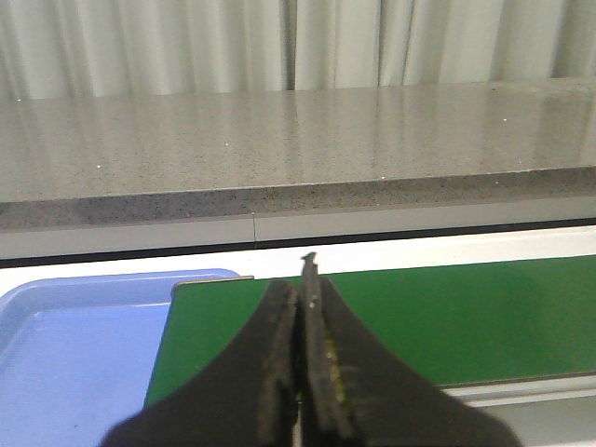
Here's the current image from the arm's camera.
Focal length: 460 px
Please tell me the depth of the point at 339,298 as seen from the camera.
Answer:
4 in
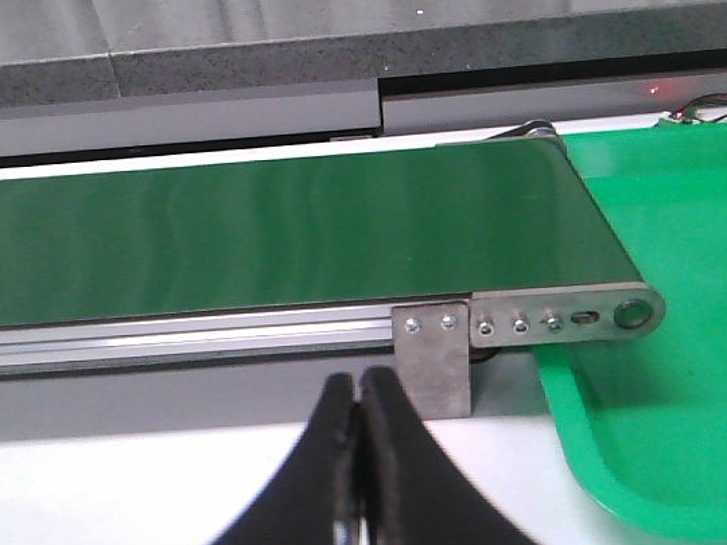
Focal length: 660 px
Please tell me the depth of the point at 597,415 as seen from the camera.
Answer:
12 in
